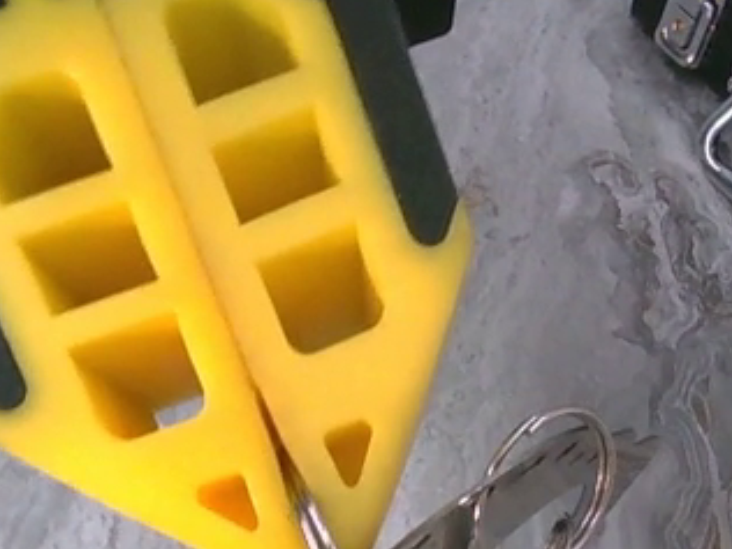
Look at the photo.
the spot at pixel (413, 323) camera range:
0.09 m
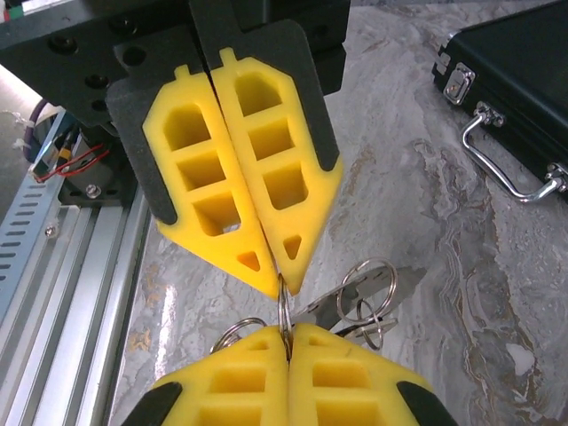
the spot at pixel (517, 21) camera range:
0.39 m
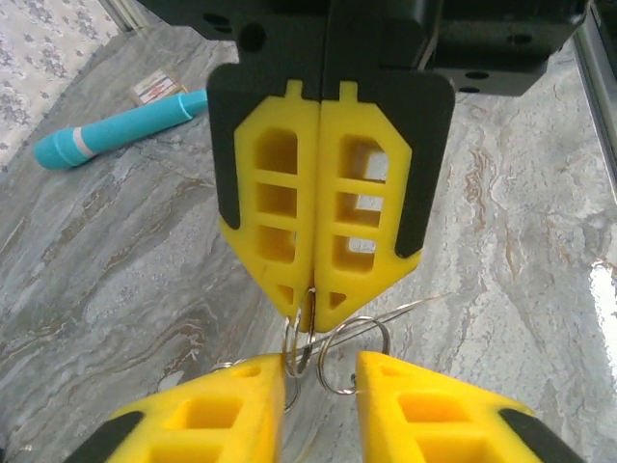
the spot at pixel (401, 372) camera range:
0.08 m
